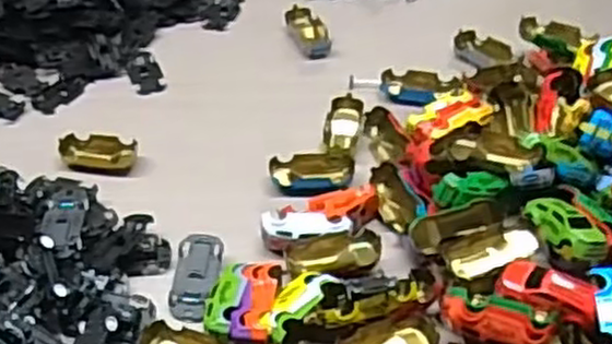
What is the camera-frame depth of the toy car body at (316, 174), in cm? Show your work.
Edges: (269, 175), (354, 169)
Actual size across the view ≈ 6.6 cm
Size in the image = √((354 - 269)² + (175 - 169)²) = 85 px
Focal length ≈ 790 px
Distance = focal length × actual size / size in the image = 790 × 6.6 / 85 = 61.3 cm
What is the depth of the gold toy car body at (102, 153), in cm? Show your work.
Edges: (57, 149), (137, 158)
Actual size across the view ≈ 6.6 cm
Size in the image = √((137 - 57)² + (158 - 149)²) = 81 px
Distance = focal length × actual size / size in the image = 790 × 6.6 / 81 = 64.4 cm
